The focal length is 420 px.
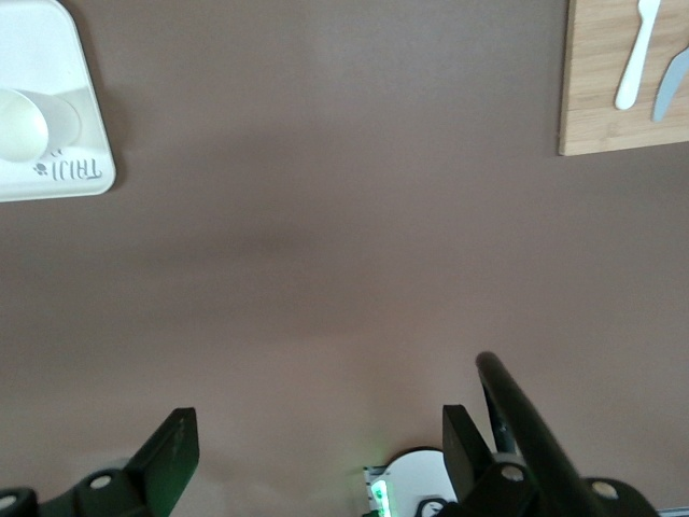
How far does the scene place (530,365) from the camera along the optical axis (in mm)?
661

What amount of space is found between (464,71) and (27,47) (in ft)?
1.648

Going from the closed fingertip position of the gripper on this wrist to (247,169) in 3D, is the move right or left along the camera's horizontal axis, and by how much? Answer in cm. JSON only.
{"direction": "left", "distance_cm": 11.6}

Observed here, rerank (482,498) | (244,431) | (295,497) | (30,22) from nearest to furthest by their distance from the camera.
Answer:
1. (482,498)
2. (30,22)
3. (244,431)
4. (295,497)

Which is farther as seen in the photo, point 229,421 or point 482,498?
point 229,421

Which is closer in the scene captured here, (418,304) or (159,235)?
(159,235)

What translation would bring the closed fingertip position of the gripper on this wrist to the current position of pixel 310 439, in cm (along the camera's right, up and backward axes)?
(-5.1, -24.6, -54.3)

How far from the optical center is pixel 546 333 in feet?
2.094

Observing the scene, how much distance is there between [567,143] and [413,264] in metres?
0.247

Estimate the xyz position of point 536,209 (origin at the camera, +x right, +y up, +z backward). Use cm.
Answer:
(25.7, 6.9, -56.2)

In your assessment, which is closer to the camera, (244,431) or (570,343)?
(570,343)

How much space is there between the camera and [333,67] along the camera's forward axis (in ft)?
1.602

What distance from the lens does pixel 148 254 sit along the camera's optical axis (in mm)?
570

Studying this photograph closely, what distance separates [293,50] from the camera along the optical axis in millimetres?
479

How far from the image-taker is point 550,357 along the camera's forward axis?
65.6 centimetres

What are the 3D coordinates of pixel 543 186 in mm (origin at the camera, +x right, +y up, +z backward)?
(261, 98, -551)

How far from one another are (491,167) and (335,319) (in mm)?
302

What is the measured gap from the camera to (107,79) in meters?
0.485

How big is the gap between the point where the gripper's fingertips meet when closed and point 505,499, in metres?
0.084

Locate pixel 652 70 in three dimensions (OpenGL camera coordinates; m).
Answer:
(0.360, 0.223, -0.486)

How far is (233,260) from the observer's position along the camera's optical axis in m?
0.576

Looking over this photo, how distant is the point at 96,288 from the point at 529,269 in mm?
618

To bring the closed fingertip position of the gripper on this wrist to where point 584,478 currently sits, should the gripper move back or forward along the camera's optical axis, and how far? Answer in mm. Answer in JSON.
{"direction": "back", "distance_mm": 65}

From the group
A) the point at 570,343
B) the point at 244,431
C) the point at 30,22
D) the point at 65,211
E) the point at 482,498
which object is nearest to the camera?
the point at 482,498

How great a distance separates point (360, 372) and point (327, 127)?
0.370 m

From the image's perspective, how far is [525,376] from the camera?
0.669m

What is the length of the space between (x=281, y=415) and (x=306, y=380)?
3.22 inches
